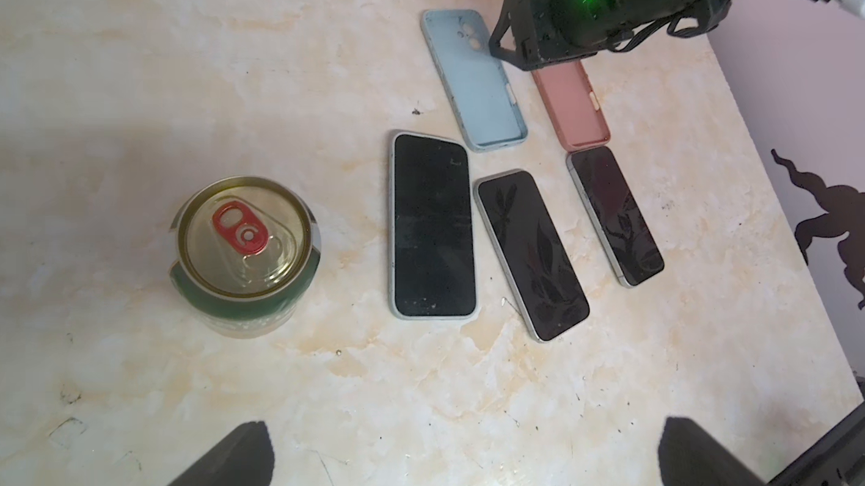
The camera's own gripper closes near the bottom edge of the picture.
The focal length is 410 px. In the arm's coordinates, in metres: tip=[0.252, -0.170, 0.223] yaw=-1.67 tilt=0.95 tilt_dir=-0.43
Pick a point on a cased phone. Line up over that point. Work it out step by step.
Cased phone: at (432, 226)
Where the gripper would land: (325, 420)
Offset right in the picture ≈ 0.067 m
Offset up in the picture ≈ 0.136 m
Picture right, in the arm's axes = (cos(yaw), sin(yaw)) = (cos(-1.67), sin(-1.67)) = (-0.099, -0.995)
Picture up, in the arm's axes = (-sin(yaw), cos(yaw)) = (0.995, -0.099)
Move = offset right × picture right + offset up × picture up = 0.067 × (-0.099, -0.995) + 0.136 × (0.995, -0.099) = (0.129, -0.080) m
New position = tip + move = (0.252, -0.170) + (0.129, -0.080) = (0.381, -0.250) m
Length of the move = √(0.129² + (-0.080)²) = 0.152 m
Lined up already (within 0.02 m)? 0.152 ≥ 0.02, so no
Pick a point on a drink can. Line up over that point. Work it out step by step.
Drink can: at (244, 244)
Where the gripper would land: (325, 420)
Offset right in the picture ≈ -0.059 m
Offset up in the picture ≈ 0.069 m
Picture right, in the arm's axes = (cos(yaw), sin(yaw)) = (cos(-1.67), sin(-1.67)) = (-0.099, -0.995)
Picture up, in the arm's axes = (-sin(yaw), cos(yaw)) = (0.995, -0.099)
Move = offset right × picture right + offset up × picture up = -0.059 × (-0.099, -0.995) + 0.069 × (0.995, -0.099) = (0.074, 0.052) m
New position = tip + move = (0.252, -0.170) + (0.074, 0.052) = (0.326, -0.118) m
Length of the move = √(0.074² + 0.052²) = 0.090 m
Lined up already (within 0.02 m)? 0.090 ≥ 0.02, so no
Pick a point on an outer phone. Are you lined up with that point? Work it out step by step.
Outer phone: at (618, 215)
Where the gripper would land: (325, 420)
Offset right in the picture ≈ 0.285 m
Offset up in the picture ≈ 0.185 m
Picture right, in the arm's axes = (cos(yaw), sin(yaw)) = (cos(-1.67), sin(-1.67)) = (-0.099, -0.995)
Picture up, in the arm's axes = (-sin(yaw), cos(yaw)) = (0.995, -0.099)
Move = offset right × picture right + offset up × picture up = 0.285 × (-0.099, -0.995) + 0.185 × (0.995, -0.099) = (0.156, -0.302) m
New position = tip + move = (0.252, -0.170) + (0.156, -0.302) = (0.408, -0.472) m
Length of the move = √(0.156² + (-0.302)²) = 0.340 m
Lined up (within 0.02 m)? 0.340 ≥ 0.02, so no
